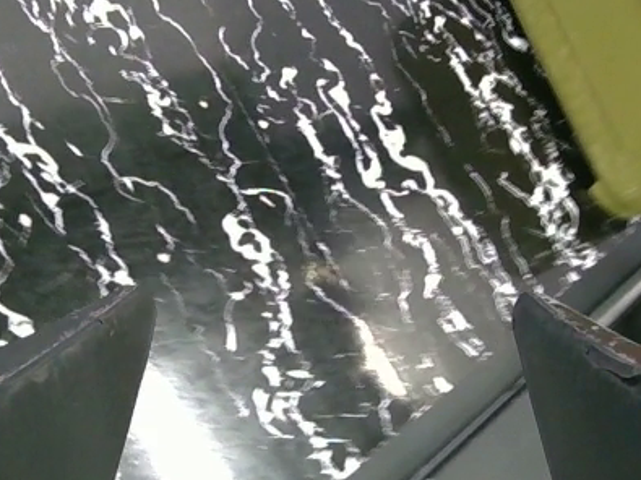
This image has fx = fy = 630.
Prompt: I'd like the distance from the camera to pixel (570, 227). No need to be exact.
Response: That's 62 cm.

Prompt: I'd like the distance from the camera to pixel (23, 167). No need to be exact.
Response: That's 42 cm.

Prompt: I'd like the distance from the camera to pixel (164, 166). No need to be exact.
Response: That's 46 cm.

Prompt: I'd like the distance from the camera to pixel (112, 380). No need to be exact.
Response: That's 13 cm.

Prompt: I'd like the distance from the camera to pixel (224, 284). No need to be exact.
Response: That's 45 cm.

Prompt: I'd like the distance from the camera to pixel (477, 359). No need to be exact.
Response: That's 53 cm.

